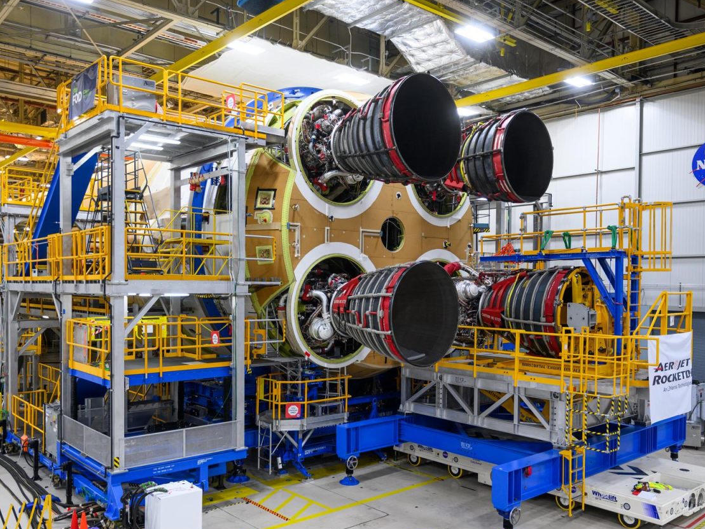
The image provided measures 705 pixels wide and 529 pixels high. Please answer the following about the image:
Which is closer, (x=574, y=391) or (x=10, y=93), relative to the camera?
(x=574, y=391)

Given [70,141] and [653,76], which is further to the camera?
[653,76]

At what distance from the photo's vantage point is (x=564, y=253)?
1317 centimetres

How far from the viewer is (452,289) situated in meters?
11.2

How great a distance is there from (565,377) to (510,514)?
2510 mm

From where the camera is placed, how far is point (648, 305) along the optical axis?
19.2m

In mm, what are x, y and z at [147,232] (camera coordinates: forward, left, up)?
(13678, 4412, 684)

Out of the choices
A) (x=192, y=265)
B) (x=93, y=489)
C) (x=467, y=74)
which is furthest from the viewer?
(x=467, y=74)

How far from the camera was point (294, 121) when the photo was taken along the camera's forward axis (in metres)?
13.0

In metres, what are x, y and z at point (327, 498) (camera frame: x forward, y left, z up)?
(11.52, 0.46, -4.23)

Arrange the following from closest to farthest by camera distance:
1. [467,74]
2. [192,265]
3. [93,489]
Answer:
[93,489], [192,265], [467,74]

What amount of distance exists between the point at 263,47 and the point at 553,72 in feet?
28.4

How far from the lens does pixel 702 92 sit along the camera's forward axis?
58.7 feet

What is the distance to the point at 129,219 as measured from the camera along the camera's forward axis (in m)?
15.3

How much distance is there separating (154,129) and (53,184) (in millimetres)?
3017

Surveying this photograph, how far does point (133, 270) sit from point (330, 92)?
5.49m

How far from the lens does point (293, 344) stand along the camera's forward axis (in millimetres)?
12773

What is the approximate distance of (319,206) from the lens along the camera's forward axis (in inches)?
522

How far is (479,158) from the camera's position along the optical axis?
1194 cm

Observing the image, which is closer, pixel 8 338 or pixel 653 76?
pixel 8 338

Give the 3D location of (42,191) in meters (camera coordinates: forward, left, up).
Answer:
(14.92, 7.33, 1.72)

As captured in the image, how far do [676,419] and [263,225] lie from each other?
919 centimetres

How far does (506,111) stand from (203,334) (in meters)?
14.4
